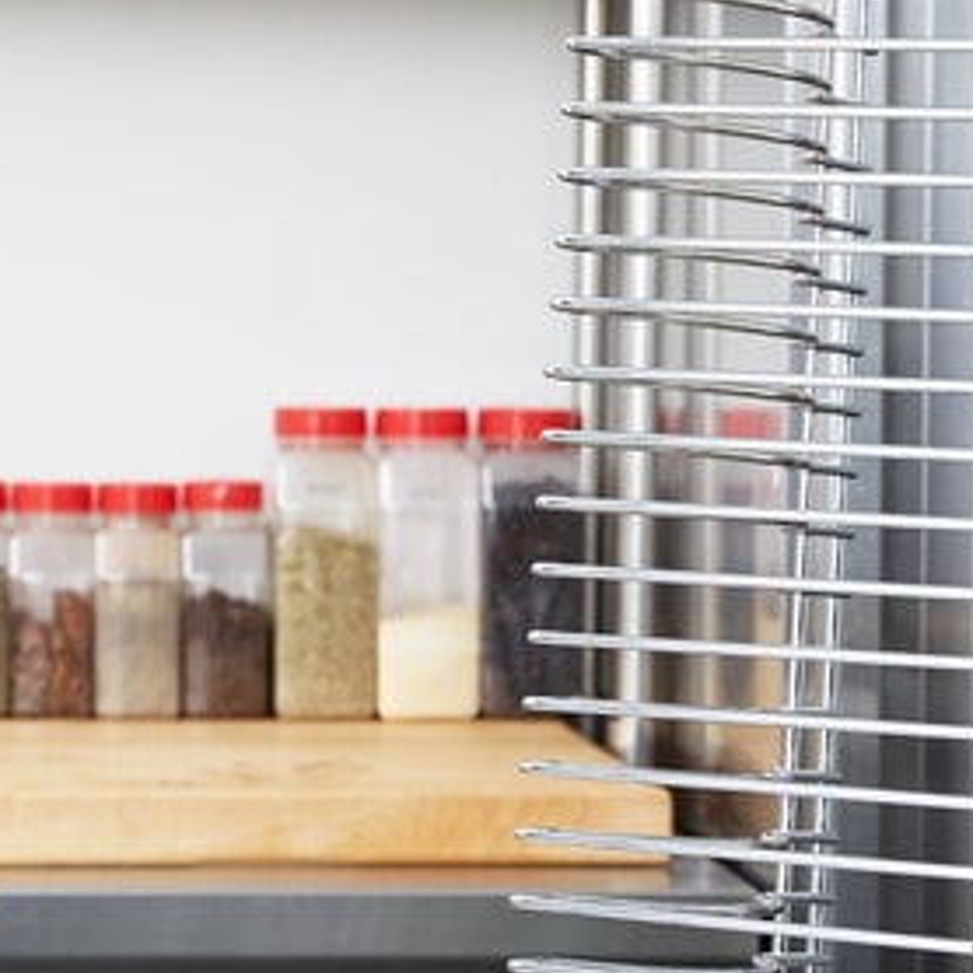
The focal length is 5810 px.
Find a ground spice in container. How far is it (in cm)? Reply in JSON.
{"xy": [523, 551], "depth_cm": 307.2}
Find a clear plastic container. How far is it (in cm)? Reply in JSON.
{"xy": [428, 565], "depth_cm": 307.8}
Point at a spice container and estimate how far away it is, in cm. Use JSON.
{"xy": [323, 565], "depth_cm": 307.0}
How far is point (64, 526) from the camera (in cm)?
305.7
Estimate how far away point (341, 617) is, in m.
3.066
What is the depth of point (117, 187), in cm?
318.8
